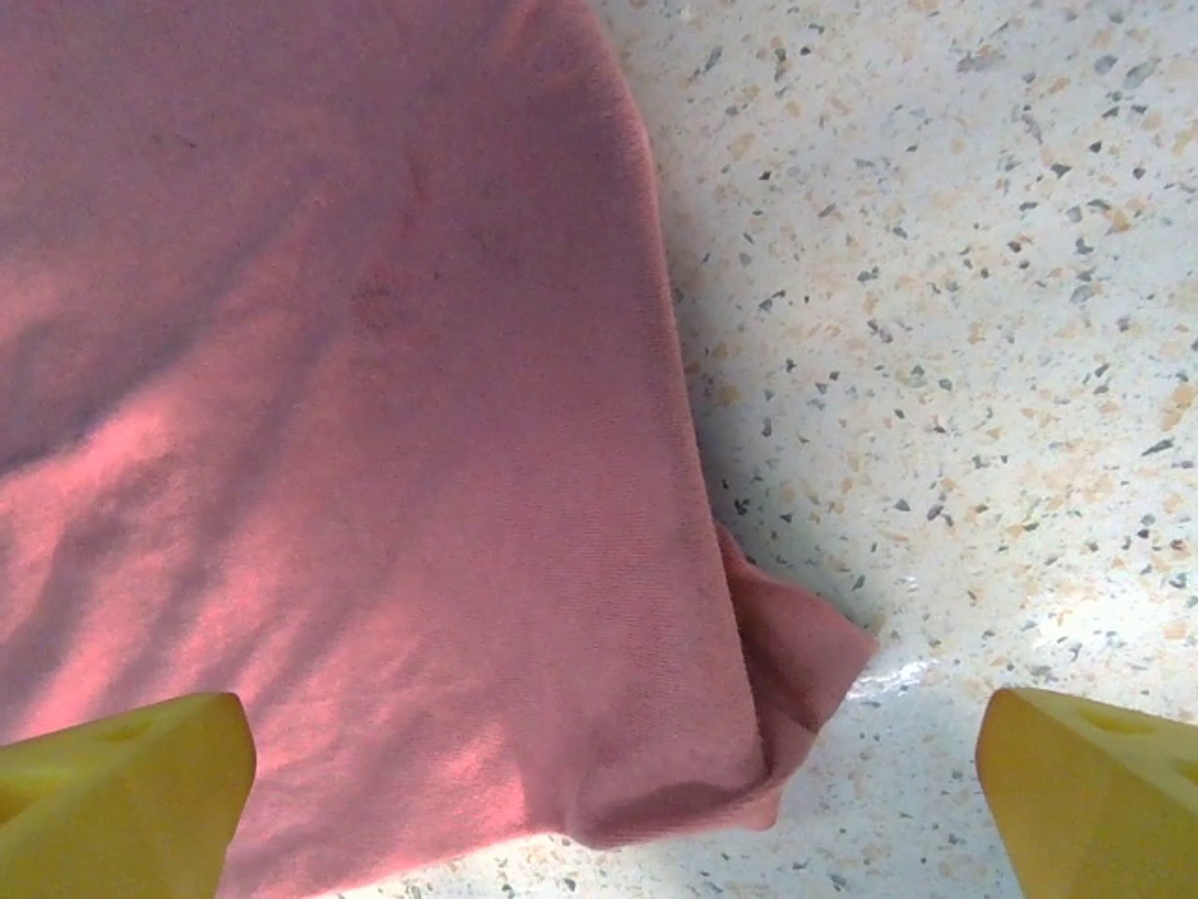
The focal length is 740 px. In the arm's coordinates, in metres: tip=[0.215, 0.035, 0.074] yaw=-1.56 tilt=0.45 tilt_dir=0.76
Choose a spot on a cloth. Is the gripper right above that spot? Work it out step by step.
Cloth: pixel (350, 457)
Where the gripper would land: (704, 586)
Gap right in the picture: about -0.087 m
Gap up in the picture: about 0.024 m
Picture right, in the arm's axes = (cos(yaw), sin(yaw)) = (cos(-1.56), sin(-1.56)) = (0.011, -1.000)
Picture up, in the arm's axes = (-sin(yaw), cos(yaw)) = (1.000, 0.011)
Move = gap right * picture right + gap up * picture up = -0.087 * (0.011, -1.000) + 0.024 * (1.000, 0.011) = (0.023, 0.087) m
New position = tip + move = (0.215, 0.035) + (0.023, 0.087) = (0.238, 0.122) m
Length of the move = sqrt(0.023^2 + 0.087^2) = 0.090 m
Lined up (within 0.02 m)? 0.090 >= 0.02, so no
